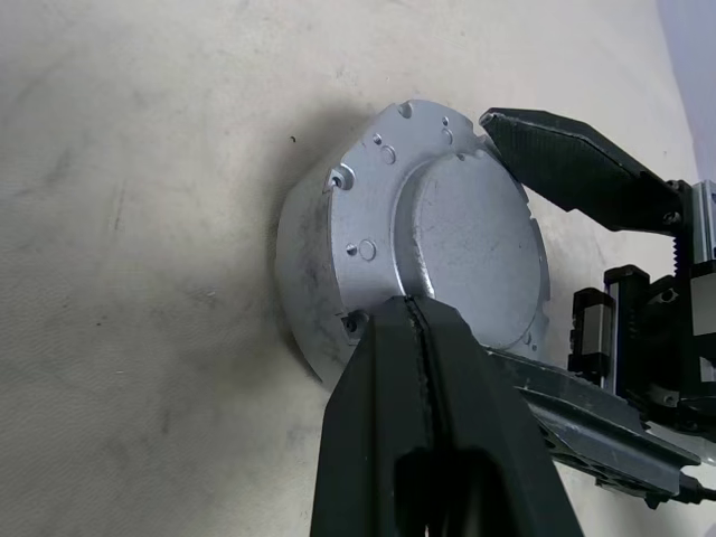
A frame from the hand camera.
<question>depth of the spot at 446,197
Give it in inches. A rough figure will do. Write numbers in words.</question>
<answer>five inches</answer>
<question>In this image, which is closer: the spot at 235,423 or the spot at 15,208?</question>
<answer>the spot at 15,208</answer>
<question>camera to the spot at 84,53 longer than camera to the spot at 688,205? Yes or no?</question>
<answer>no</answer>
